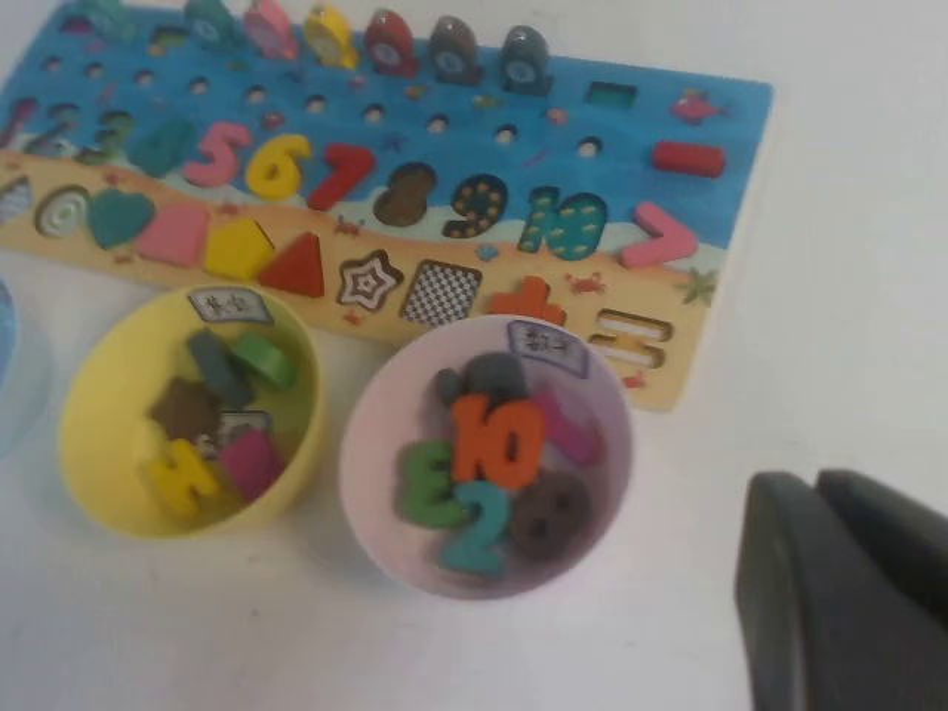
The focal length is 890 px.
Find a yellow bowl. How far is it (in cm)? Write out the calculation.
Location: (110, 440)
Edge pixels: (177, 291), (204, 533)
Apparent size = √((204 - 177)² + (533 - 291)²) = 244 px
Physical size ≈ 11.4 cm
Depth = focal length · physical size / apparent size = 890 · 11.4 / 244 = 41.6 cm
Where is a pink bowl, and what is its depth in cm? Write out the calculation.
Location: (400, 411)
Edge pixels: (341, 457), (631, 457)
Apparent size = 631 - 341 = 290 px
Physical size ≈ 12.0 cm
Depth = focal length · physical size / apparent size = 890 · 12.0 / 290 = 36.8 cm
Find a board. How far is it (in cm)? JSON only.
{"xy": [578, 206], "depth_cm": 44.5}
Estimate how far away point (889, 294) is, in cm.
39.7
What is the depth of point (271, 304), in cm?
41.5
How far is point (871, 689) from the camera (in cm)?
6.6
